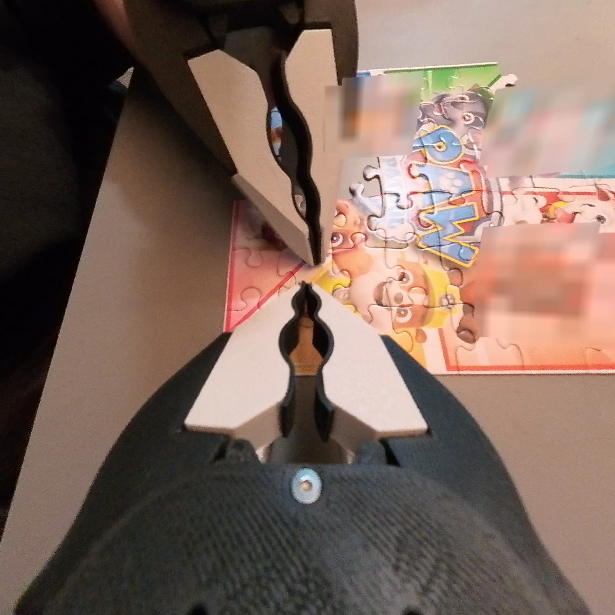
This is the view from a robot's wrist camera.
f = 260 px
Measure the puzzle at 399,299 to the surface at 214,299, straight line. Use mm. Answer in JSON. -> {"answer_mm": 112}
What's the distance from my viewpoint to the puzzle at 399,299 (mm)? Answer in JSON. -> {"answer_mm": 154}
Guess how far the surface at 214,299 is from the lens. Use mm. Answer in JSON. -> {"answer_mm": 160}
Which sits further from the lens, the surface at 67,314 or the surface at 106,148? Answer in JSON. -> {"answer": "surface at 106,148"}
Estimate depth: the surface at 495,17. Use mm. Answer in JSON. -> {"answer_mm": 213}
